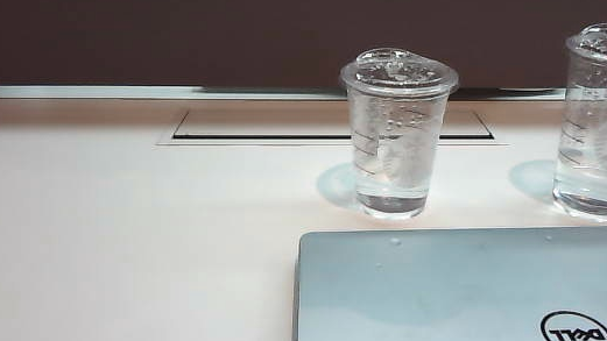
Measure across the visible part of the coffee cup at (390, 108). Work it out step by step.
Actual size ≈ 13.9 cm
Opposite edges: (364, 207), (406, 52)
Apparent size = √((406 - 364)² + (207 - 52)²) = 161 px
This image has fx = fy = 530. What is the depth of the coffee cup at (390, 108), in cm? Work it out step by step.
Depth = focal length · actual size / apparent size = 530 · 13.9 / 161 = 45.8 cm
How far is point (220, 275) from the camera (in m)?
0.385
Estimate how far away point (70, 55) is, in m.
0.689
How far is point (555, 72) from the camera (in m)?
0.736
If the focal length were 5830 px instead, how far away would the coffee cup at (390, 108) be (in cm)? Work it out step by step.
Depth = focal length · actual size / apparent size = 5830 · 13.9 / 161 = 503.3 cm
